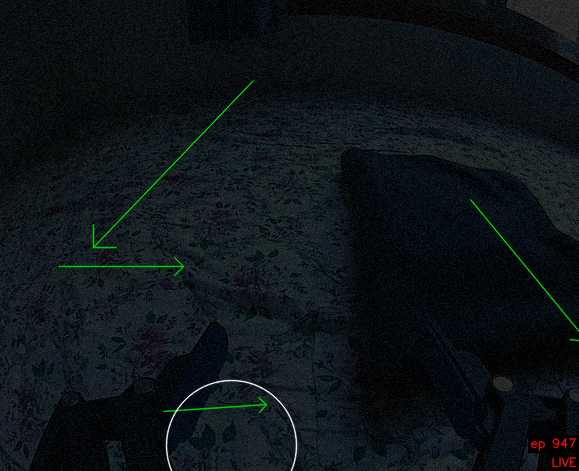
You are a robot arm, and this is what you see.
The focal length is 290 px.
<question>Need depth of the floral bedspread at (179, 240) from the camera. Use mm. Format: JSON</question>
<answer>{"estimate_mm": 266}</answer>
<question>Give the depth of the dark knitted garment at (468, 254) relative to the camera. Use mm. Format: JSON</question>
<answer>{"estimate_mm": 182}</answer>
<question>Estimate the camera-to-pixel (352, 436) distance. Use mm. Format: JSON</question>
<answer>{"estimate_mm": 129}</answer>
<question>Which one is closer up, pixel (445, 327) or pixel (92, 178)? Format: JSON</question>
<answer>{"estimate": "pixel (445, 327)"}</answer>
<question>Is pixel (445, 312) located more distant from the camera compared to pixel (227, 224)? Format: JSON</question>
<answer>{"estimate": false}</answer>
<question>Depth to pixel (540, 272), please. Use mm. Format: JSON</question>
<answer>{"estimate_mm": 164}</answer>
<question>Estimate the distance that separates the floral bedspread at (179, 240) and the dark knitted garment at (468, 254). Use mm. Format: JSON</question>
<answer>{"estimate_mm": 249}</answer>
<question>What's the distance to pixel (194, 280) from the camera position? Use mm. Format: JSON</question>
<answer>{"estimate_mm": 221}</answer>
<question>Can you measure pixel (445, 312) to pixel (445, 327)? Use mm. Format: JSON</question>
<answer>{"estimate_mm": 15}</answer>
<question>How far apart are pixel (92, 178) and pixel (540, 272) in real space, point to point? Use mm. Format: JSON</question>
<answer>{"estimate_mm": 588}</answer>
